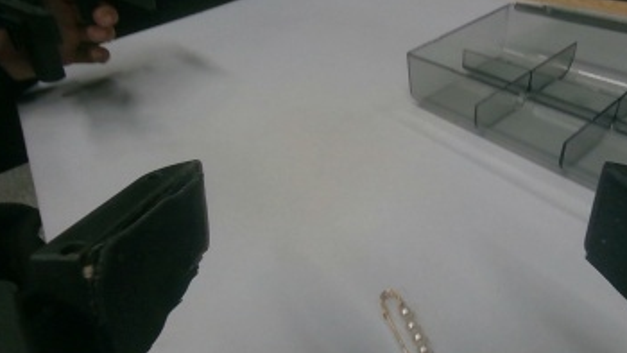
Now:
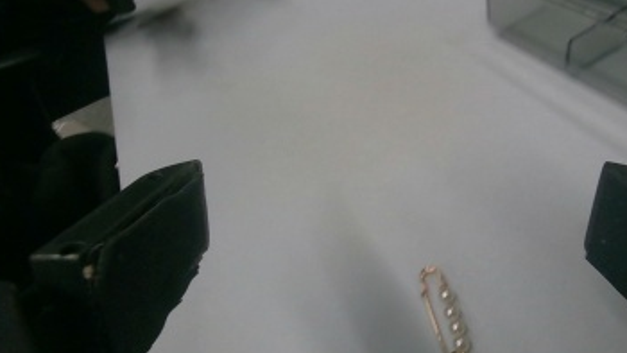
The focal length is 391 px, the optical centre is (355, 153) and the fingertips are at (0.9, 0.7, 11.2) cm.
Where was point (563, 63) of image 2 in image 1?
[472, 124]
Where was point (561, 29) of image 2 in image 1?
[469, 97]
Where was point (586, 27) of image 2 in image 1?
[488, 95]
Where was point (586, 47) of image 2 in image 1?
[488, 112]
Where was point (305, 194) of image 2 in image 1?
[259, 241]
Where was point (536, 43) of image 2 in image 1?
[449, 110]
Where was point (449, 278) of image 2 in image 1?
[406, 299]
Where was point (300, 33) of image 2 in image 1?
[241, 100]
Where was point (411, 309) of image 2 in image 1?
[372, 330]
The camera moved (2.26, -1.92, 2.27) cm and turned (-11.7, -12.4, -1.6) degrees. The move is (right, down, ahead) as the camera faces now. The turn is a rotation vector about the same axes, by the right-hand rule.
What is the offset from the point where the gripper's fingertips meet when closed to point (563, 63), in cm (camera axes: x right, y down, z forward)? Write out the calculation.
In image 1: (472, 124)
Lens distortion: small
Without the rotation = (472, 124) rotated by (11.7, 12.4, 1.6) degrees = (582, 39)
Disparity in y = 39 − 63 = -24 px
Pixels from centre = 39 − 153 = -114 px
Depth = (focal length × move down − pixels from centre × move ahead) ÷ disparity = (391 × (-1.92) − (-114) × 2.27) ÷ (-24) = (-750.72 − (-258.78)) ÷ (-24) = -491.94 ÷ (-24) = 20.5 cm
Right of the camera = (x − centre x) × depth ÷ focal length = (563 − 355) × 20.5 ÷ 391 = 10.9 cm
Down from the camera = (y − centre y) × depth ÷ focal length = (63 − 153) × 20.5 ÷ 391 = -4.7 cm
Offset = (right, down, depth) − fingertips = (10.9, -4.7, 20.5) − (0.9, 0.7, 11.2) = (10.0, -5.4, 9.3) cm
Between the fingers? no
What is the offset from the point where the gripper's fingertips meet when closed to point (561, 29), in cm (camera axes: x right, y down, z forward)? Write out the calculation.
In image 1: (469, 97)
Lens distortion: small
Without the rotation = (469, 97) rotated by (11.7, 12.4, 1.6) degrees = (582, 7)
Disparity in y = 7 − 29 = -22 px
Pixels from centre = 7 − 153 = -146 px
Depth = (focal length × move down − pixels from centre × move ahead) ÷ disparity = (391 × (-1.92) − (-146) × 2.27) ÷ (-22) = (-750.72 − (-331.42)) ÷ (-22) = -419.3 ÷ (-22) = 19.1 cm
Right of the camera = (x − centre x) × depth ÷ focal length = (561 − 355) × 19.1 ÷ 391 = 10.1 cm
Down from the camera = (y − centre y) × depth ÷ focal length = (29 − 153) × 19.1 ÷ 391 = -6.1 cm
Offset = (right, down, depth) − fingertips = (10.1, -6.1, 19.1) − (0.9, 0.7, 11.2) = (9.2, -6.8, 7.9) cm
Between the fingers? no
